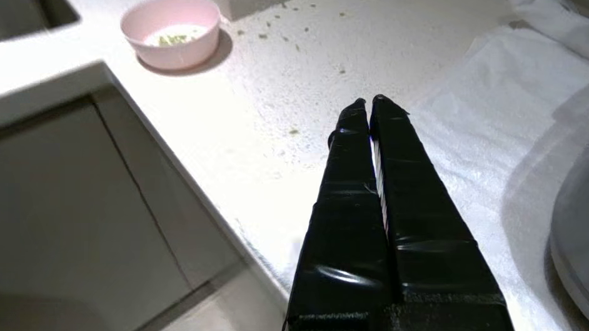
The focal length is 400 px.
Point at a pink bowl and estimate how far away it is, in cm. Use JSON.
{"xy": [172, 10], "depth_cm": 55.4}
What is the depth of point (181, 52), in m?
0.483
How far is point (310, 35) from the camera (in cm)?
58.0
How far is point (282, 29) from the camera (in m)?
0.586
